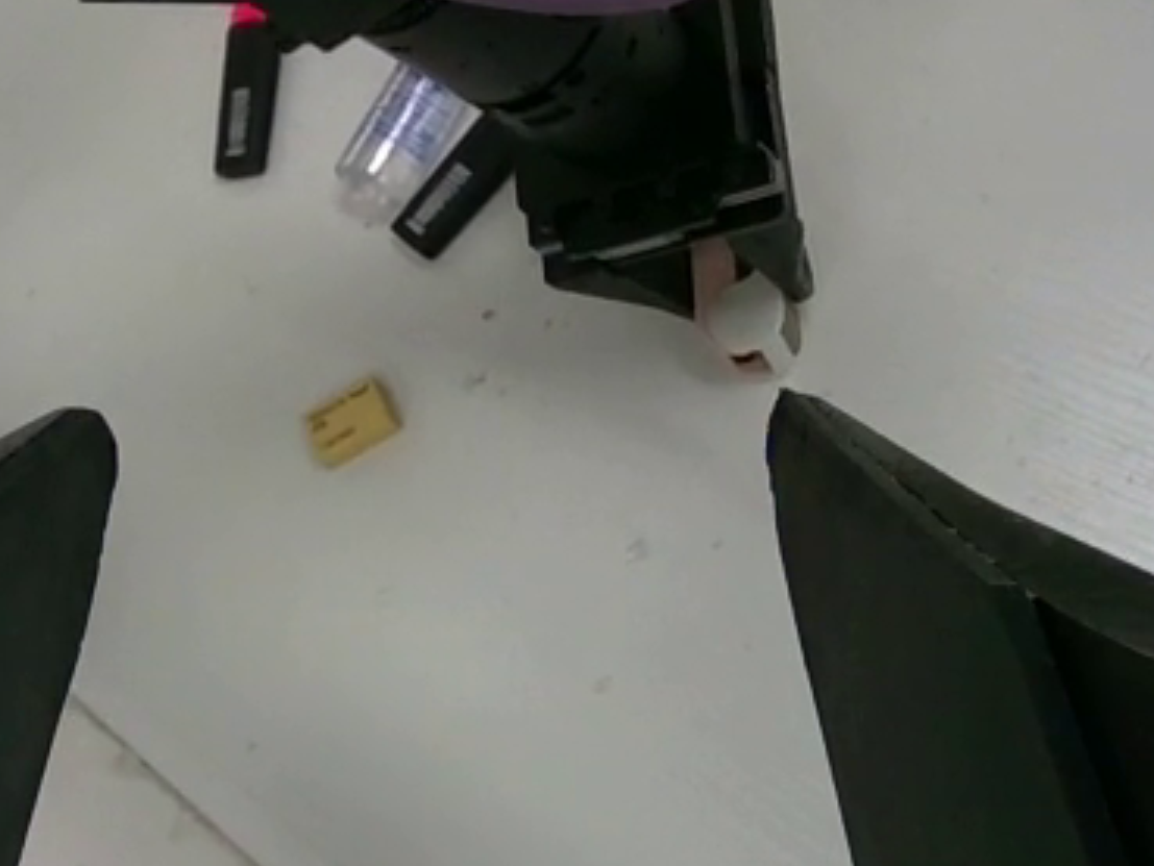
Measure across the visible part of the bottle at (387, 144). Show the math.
Actual size ≈ 3.4 cm
Edge pixels: (360, 127), (428, 171)
Size in pixels = √((428 − 360)² + (171 − 127)²) = 81 px
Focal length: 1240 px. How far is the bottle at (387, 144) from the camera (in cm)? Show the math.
Distance from the camera = focal length × actual size / size in pixels = 1240 × 3.4 / 81 = 52.0 cm
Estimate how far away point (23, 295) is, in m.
0.56
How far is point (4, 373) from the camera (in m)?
0.54
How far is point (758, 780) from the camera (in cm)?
38.3
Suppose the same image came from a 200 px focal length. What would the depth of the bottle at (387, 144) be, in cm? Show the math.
Distance from the camera = focal length × actual size / size in pixels = 200 × 3.4 / 81 = 8.4 cm
